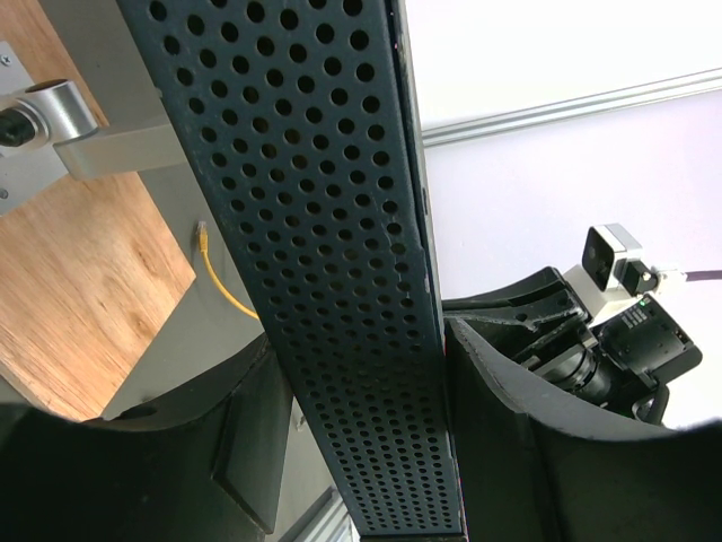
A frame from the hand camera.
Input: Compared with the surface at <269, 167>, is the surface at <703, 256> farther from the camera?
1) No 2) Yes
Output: 2
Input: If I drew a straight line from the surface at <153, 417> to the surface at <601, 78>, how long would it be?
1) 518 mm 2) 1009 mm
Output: 2
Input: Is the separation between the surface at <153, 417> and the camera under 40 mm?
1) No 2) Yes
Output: 1
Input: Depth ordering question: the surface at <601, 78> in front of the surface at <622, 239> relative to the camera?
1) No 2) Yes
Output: 1
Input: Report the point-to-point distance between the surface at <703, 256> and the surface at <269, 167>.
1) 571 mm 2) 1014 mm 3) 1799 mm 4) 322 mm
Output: 2
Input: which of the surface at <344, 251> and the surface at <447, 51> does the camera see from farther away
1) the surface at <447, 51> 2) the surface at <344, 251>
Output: 1
